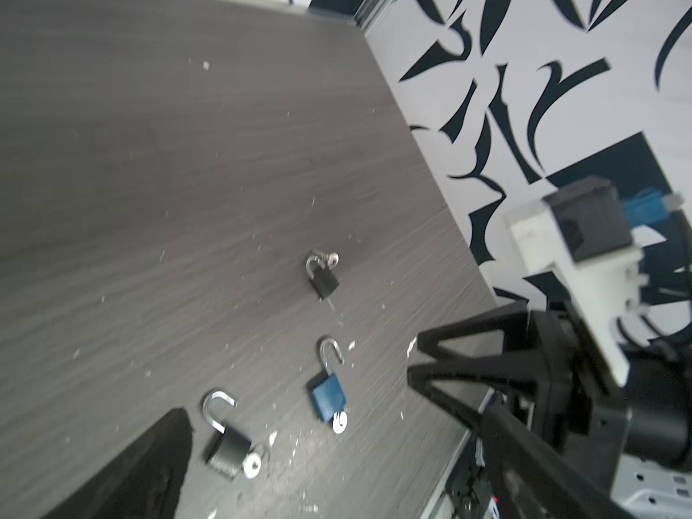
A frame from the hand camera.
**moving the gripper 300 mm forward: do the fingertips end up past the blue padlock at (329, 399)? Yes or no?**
yes

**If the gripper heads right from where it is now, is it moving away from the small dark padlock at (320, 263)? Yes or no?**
yes

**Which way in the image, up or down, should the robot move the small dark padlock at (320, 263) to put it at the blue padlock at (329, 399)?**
down

